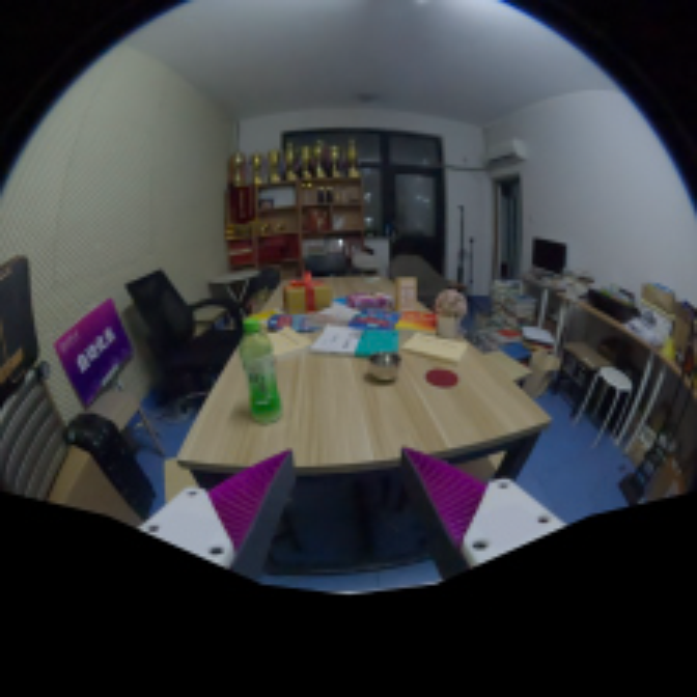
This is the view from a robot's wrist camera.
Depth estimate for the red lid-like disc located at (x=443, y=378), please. 0.68 metres
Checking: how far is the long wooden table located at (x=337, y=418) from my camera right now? 0.56 metres
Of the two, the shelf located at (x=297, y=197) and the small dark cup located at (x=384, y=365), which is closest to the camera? the small dark cup
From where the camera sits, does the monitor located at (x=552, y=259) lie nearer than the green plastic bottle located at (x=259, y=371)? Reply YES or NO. NO
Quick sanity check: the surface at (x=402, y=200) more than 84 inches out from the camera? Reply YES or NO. YES
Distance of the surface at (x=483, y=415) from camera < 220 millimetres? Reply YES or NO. NO
